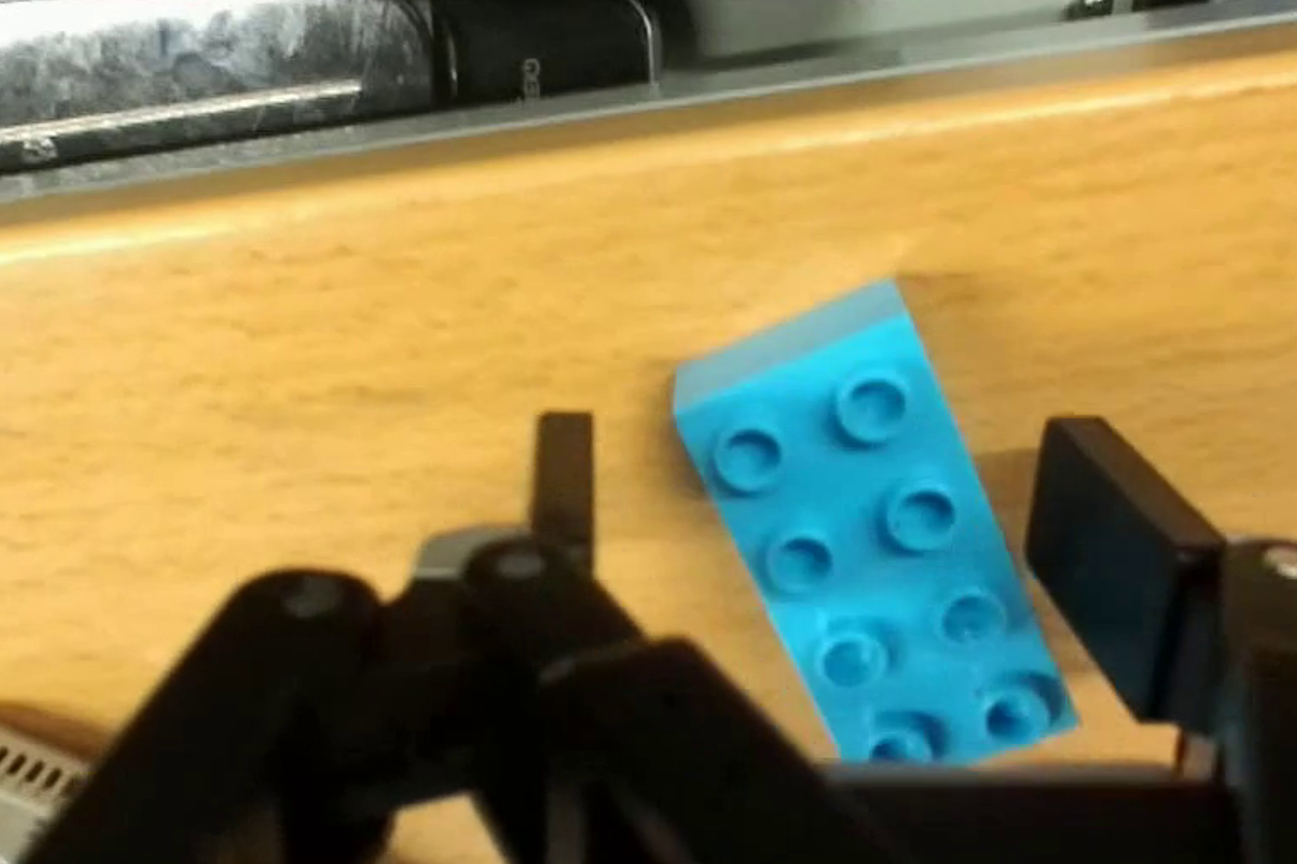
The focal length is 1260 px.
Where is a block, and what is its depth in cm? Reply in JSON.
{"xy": [819, 431], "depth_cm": 16.1}
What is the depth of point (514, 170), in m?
0.176
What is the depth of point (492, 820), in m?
0.122
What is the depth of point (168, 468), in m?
0.191
